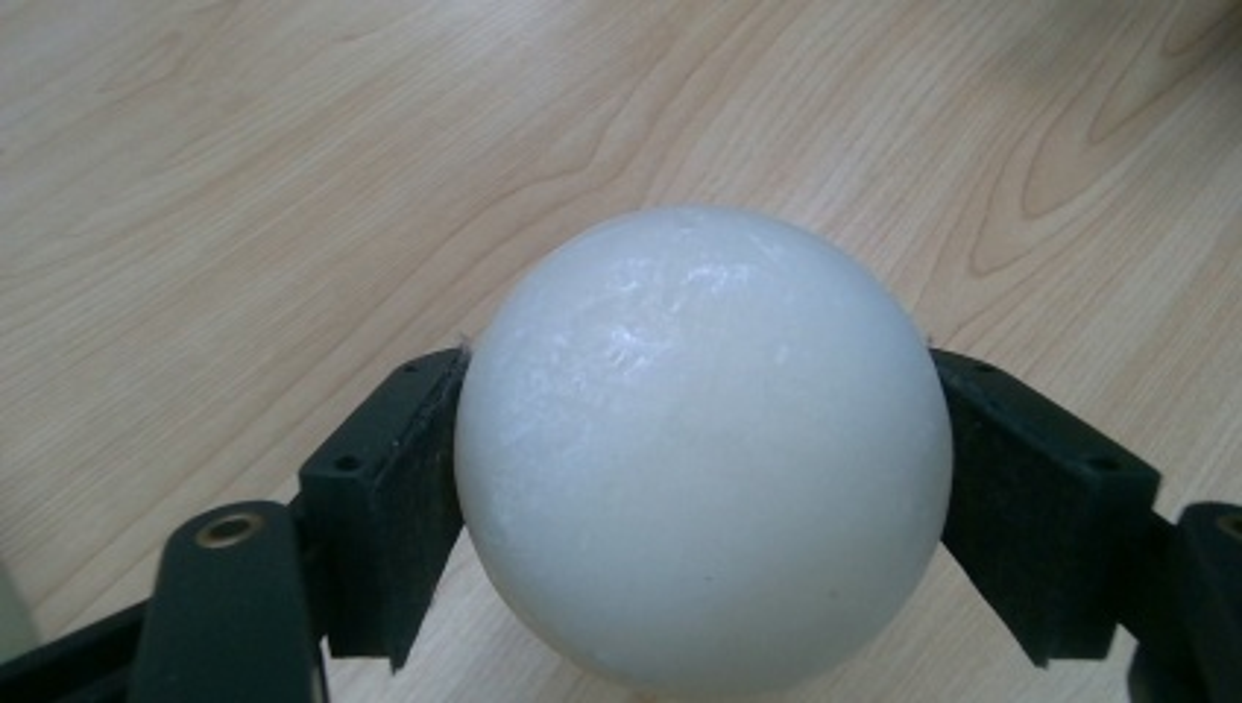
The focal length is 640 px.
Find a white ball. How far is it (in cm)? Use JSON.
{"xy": [704, 455], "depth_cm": 7.0}
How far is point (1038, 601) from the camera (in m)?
0.07
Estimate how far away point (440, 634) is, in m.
0.16
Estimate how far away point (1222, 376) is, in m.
0.18
